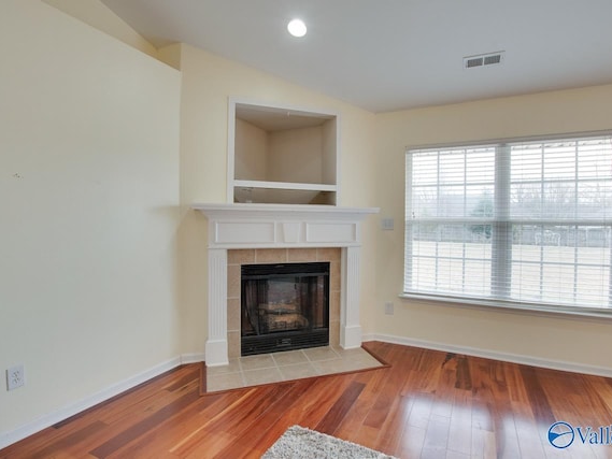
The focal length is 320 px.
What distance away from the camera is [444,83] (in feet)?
8.84

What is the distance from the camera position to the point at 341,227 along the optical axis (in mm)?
3076

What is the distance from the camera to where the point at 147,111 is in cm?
243

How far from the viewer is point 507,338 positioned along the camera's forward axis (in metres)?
2.88

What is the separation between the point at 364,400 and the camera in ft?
7.29

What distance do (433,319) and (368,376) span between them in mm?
1002

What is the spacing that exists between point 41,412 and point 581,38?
408cm

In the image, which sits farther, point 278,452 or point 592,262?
point 592,262

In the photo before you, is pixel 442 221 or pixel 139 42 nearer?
pixel 139 42

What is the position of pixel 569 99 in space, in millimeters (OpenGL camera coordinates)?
(2203, 1087, -2655)

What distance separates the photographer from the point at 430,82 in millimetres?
2704

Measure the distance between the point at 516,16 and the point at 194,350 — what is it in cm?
337

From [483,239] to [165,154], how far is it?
2909 mm

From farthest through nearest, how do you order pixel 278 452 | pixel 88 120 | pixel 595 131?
pixel 595 131 → pixel 88 120 → pixel 278 452

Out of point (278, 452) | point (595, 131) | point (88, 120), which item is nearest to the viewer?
point (278, 452)

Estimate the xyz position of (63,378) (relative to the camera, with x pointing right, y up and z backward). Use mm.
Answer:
(-1495, -924, -1977)

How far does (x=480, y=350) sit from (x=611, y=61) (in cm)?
251

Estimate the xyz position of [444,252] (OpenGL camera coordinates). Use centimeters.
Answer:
(137, -22, -314)

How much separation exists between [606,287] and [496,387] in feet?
4.14

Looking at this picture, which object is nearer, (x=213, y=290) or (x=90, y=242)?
(x=90, y=242)

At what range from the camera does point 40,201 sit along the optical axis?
1850 mm

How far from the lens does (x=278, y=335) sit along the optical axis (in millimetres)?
3013

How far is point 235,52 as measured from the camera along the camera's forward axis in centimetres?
264
